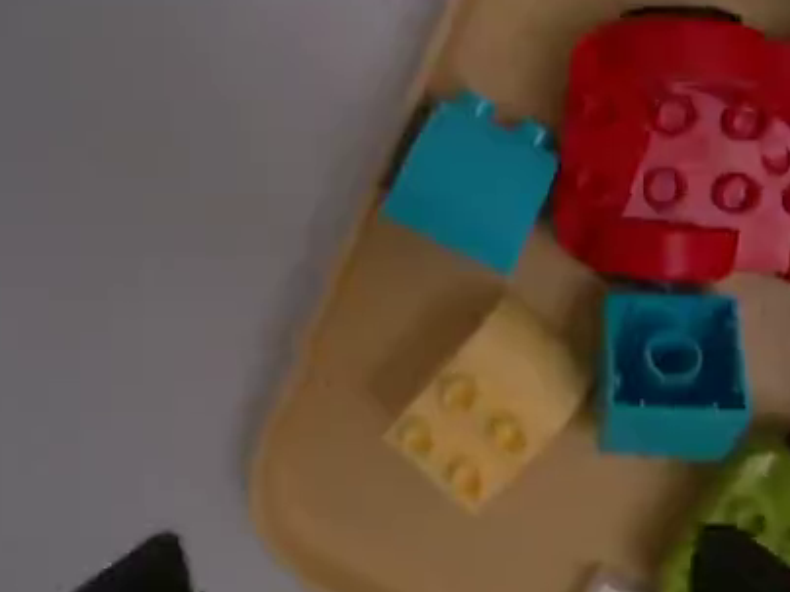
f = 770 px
The yellow block at (487, 407) and the teal block at (673, 376) sit about 4.6 centimeters from each other.
For the yellow block at (487, 407), the width is 3.3 centimeters.
The span of the yellow block at (487, 407) along its longest direction is 4.9 centimeters.
The teal block at (673, 376) appears at a camera distance of 18.1 centimeters.
